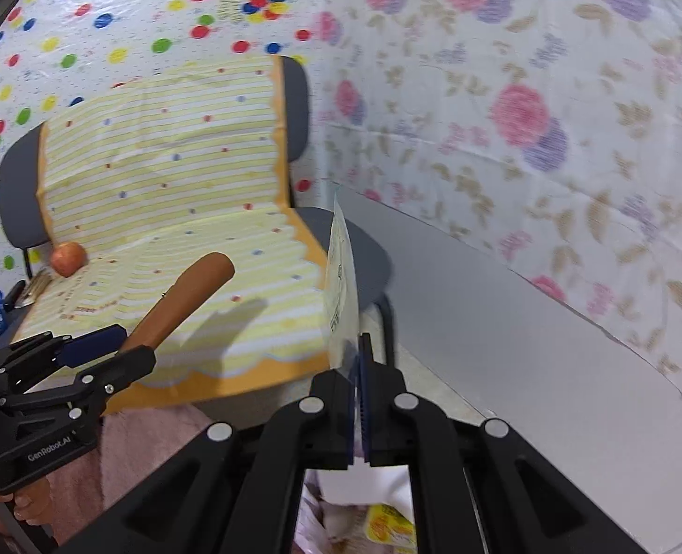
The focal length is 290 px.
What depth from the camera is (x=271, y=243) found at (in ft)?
1.437

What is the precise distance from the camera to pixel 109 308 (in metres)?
0.288

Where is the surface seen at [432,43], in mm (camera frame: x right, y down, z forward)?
(174, -461, 410)

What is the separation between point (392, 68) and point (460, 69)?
0.187 meters

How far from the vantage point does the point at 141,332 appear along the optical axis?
15.2 centimetres

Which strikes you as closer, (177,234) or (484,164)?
(484,164)

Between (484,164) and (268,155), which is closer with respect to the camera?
(484,164)

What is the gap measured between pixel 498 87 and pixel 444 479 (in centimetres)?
52.9

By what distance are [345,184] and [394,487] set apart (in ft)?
2.545

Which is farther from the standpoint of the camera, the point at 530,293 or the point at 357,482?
the point at 530,293

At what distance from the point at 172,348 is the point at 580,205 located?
0.564m

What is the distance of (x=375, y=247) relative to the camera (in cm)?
40.4

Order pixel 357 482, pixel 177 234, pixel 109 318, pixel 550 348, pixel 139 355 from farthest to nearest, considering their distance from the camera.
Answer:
1. pixel 177 234
2. pixel 550 348
3. pixel 357 482
4. pixel 109 318
5. pixel 139 355

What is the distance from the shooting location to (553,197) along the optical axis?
1.148ft

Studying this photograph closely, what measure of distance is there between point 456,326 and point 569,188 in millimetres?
410

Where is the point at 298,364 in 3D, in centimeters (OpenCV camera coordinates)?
(-4.6, 9.5, 30.0)

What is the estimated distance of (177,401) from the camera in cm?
24.5

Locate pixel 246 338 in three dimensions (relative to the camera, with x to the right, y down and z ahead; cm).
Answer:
(-9.5, 6.2, 27.7)

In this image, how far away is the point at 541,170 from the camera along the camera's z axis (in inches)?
13.86

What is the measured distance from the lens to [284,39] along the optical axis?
1.985 ft

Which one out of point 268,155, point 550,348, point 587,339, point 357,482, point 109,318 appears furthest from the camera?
point 268,155

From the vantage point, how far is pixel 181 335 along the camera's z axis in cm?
26.7

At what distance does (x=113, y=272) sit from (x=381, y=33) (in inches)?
29.38
